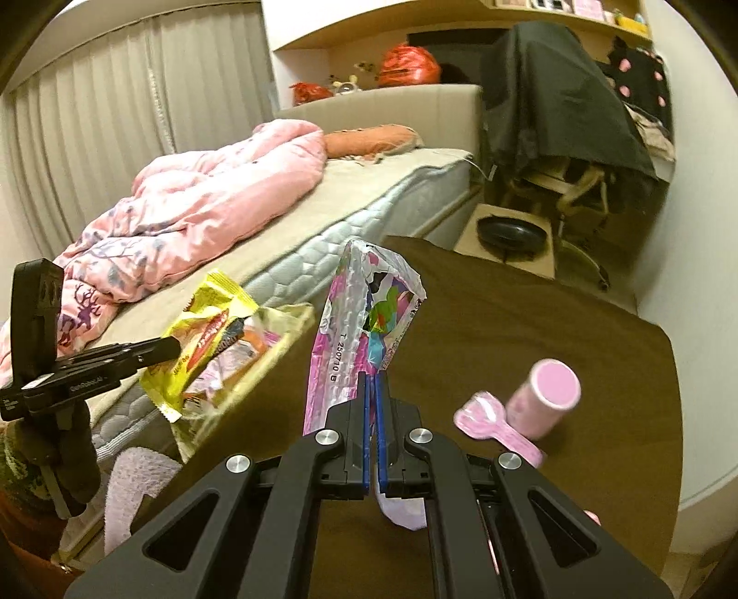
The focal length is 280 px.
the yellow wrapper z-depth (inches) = 8.1
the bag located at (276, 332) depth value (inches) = 14.5
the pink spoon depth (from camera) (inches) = 9.3
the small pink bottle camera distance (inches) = 7.6
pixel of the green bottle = not in frame
